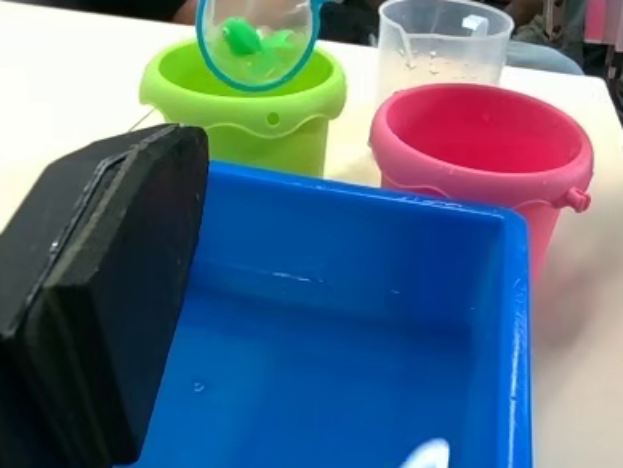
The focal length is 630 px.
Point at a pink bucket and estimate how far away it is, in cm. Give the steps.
Position in the image: (450, 140)
Edges: (390, 99), (567, 206)
Span in the image = sqrt((567 - 390)^2 + (206 - 99)^2) = 207 px
Actual span ≈ 10.9 cm
Depth = focal length * actual span / span in the image = 630 * 10.9 / 207 = 33.2 cm
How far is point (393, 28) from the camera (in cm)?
37.1
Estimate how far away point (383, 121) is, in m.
0.318
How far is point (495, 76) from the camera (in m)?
0.368
